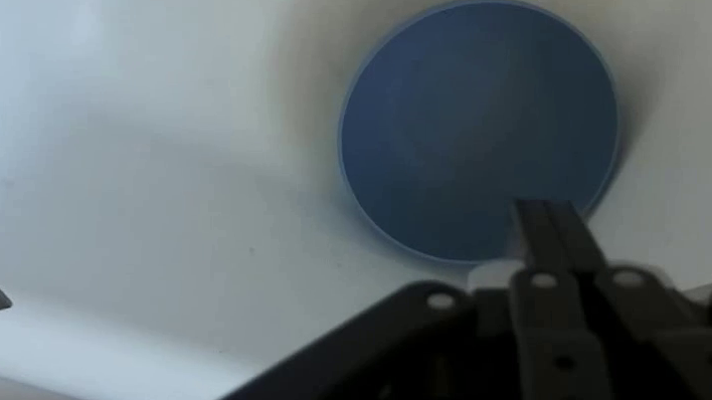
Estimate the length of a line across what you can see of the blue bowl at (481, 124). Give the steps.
Actual size: about 16.8 cm
Edge pixels: (350, 190), (604, 65)
Size in pixels = sqrt((604 - 350)^2 + (190 - 65)^2) = 283 px
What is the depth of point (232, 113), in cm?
48.1
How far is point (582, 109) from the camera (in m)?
0.459
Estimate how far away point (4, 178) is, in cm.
37.1
